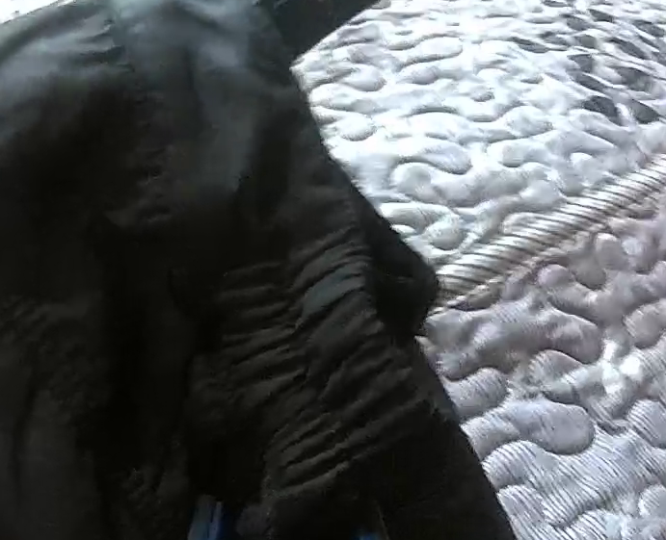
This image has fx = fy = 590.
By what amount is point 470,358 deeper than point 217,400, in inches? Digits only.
3
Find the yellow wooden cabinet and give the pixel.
Can't see any yellow wooden cabinet.
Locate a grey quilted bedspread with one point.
627,246
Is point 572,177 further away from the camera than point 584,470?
Yes.
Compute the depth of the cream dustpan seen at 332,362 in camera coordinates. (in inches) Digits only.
No cream dustpan in view.
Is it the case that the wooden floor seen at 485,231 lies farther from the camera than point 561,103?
Not visible.
